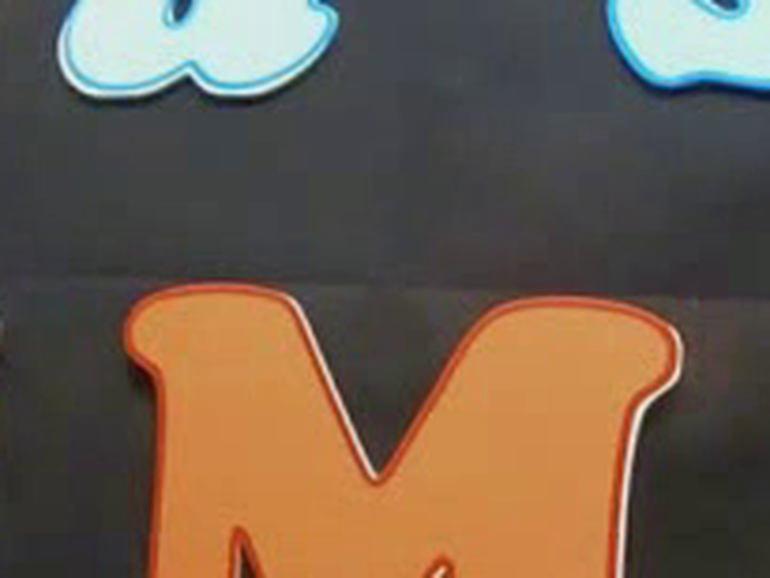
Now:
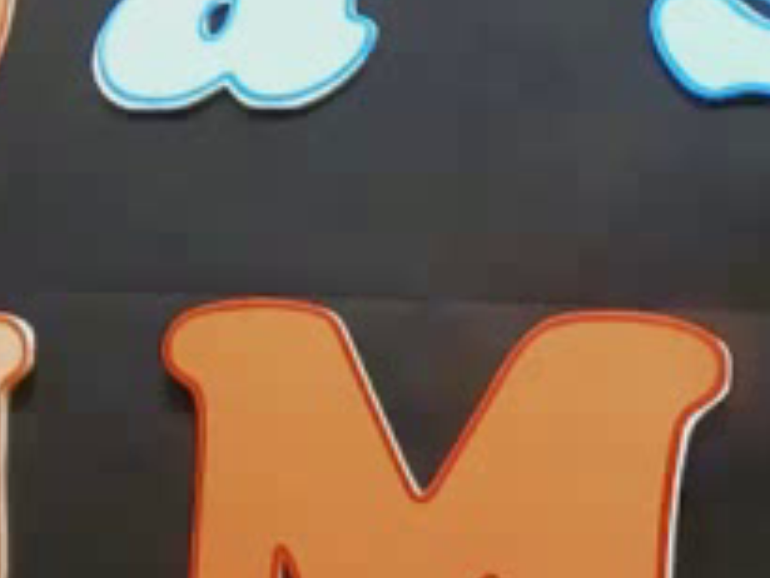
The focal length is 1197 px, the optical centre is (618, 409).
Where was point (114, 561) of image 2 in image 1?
[77, 544]
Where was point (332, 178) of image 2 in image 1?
[292, 165]
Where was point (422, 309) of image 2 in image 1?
[378, 295]
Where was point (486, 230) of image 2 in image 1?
[442, 217]
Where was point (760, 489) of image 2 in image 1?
[713, 476]
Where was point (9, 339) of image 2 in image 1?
out of view
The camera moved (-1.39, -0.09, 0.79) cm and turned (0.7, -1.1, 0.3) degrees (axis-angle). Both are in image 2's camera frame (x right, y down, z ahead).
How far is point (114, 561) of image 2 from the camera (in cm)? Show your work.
In image 1: (77, 544)
Lens distortion: too large to triangulate
Depth by eye ~ 72.4 cm
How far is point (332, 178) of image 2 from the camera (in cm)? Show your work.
In image 1: (292, 165)
Lens distortion: too large to triangulate
Depth by eye ~ 72.2 cm
